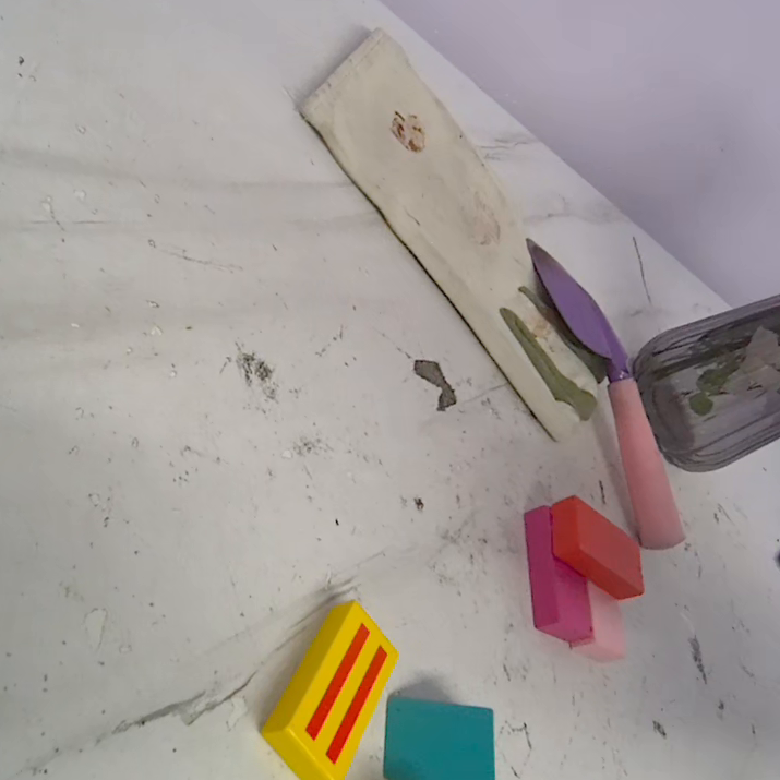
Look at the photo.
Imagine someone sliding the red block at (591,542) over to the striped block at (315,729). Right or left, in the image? left
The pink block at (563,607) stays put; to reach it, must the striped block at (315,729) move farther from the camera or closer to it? farther
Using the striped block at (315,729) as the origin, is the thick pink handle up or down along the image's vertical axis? up
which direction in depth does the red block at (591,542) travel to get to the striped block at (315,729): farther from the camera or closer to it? closer
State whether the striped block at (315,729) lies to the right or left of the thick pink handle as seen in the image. left
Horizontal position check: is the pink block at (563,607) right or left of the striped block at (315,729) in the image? right
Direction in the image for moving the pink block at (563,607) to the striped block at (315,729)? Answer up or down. down
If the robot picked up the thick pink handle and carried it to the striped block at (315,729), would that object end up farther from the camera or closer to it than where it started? closer
